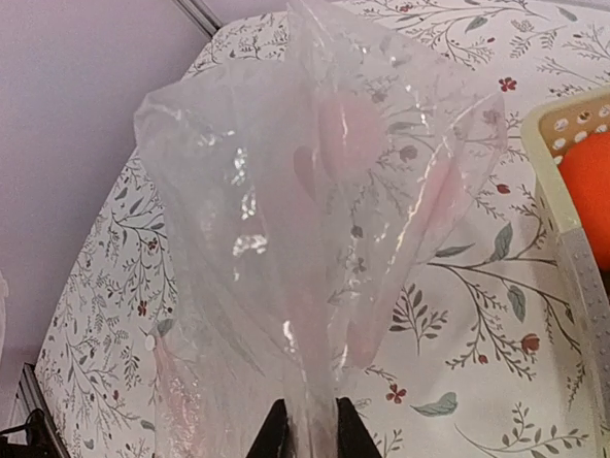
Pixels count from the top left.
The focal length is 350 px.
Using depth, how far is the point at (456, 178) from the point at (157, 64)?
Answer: Roughly 57 cm.
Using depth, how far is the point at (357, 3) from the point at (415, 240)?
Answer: Roughly 35 cm.
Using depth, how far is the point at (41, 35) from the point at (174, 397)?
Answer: Roughly 55 cm.
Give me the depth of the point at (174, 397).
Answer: Somewhere near 27 cm.
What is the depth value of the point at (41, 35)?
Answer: Depth: 38 cm.
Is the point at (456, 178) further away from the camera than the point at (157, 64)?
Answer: No.
